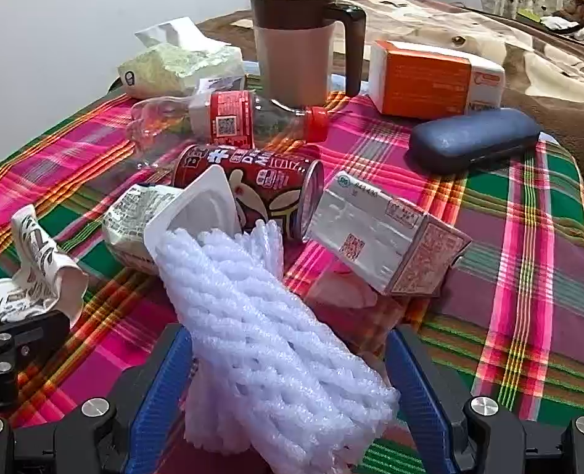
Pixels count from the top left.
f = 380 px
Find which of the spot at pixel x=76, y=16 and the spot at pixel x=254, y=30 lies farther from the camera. spot at pixel x=76, y=16
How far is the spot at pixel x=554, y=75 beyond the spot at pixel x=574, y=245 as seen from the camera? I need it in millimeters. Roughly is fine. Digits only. 425
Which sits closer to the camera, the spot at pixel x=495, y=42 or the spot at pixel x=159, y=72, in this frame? spot at pixel x=159, y=72
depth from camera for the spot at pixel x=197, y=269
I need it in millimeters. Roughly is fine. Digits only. 133
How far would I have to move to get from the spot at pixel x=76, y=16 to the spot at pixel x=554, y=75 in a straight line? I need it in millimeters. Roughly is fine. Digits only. 1499
